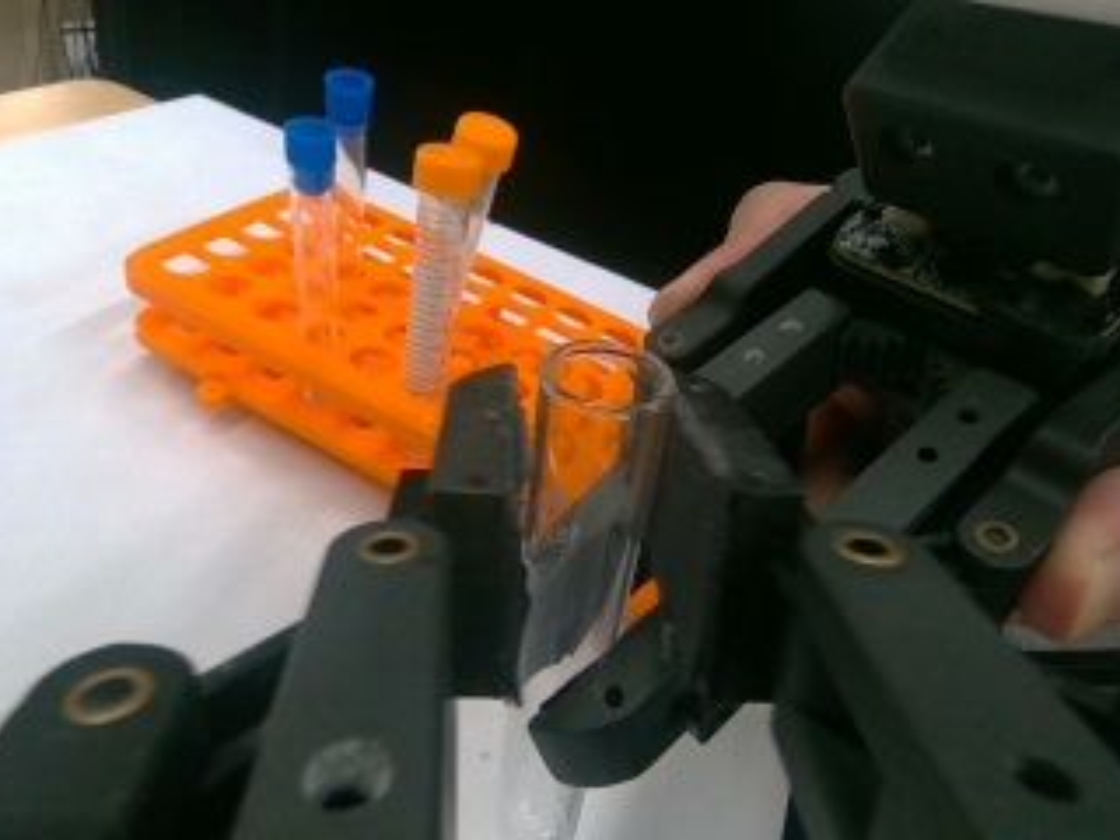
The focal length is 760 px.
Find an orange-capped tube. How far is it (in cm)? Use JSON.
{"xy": [449, 166], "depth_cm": 22.3}
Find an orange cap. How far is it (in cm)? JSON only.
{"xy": [481, 131], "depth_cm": 24.7}
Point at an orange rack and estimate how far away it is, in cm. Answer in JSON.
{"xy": [211, 274], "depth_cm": 29.7}
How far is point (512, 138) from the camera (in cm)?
25.1
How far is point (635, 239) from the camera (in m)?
1.055
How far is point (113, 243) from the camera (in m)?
0.381
